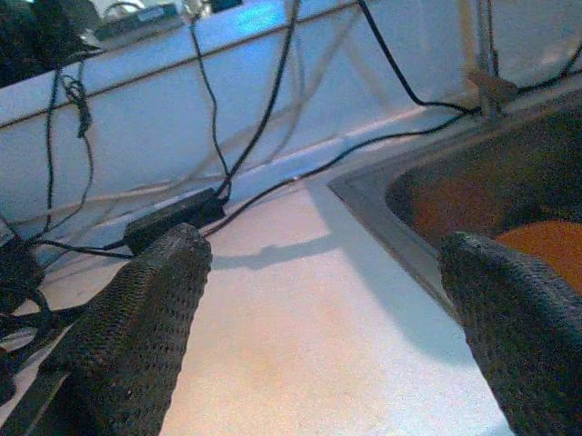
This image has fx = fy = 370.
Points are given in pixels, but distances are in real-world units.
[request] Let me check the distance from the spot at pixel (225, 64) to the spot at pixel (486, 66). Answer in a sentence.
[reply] That's roughly 35.1 centimetres.
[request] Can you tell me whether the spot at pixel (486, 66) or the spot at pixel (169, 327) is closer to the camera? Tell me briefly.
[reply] Closer: the spot at pixel (169, 327)
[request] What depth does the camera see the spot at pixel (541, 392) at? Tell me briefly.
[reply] About 6.3 centimetres from the camera.
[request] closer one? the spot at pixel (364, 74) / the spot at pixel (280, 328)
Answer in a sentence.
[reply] The spot at pixel (280, 328) sits closer.
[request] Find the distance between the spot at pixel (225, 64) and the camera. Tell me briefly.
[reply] 46.5 centimetres or so.
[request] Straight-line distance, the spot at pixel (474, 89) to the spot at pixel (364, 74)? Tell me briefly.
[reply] approx 17.2 centimetres
